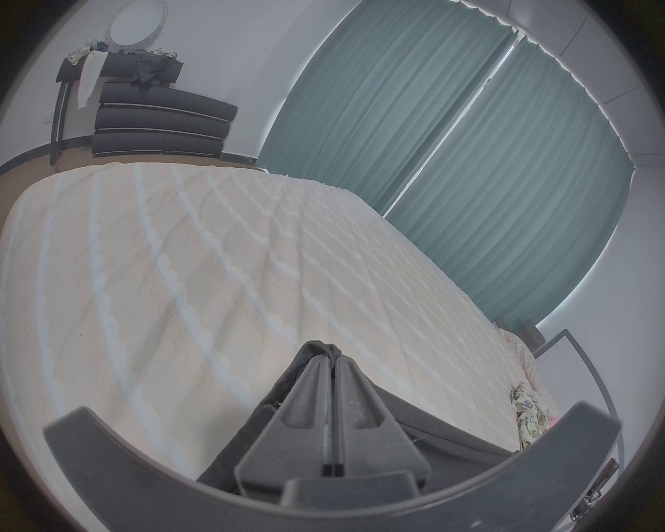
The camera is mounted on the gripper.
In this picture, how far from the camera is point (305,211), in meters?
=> 0.479 meters
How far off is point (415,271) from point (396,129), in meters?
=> 1.242 meters
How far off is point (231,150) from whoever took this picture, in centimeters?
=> 150.9 centimeters
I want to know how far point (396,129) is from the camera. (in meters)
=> 1.174 meters
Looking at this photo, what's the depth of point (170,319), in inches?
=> 5.1 inches
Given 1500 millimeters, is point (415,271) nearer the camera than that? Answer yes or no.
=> yes
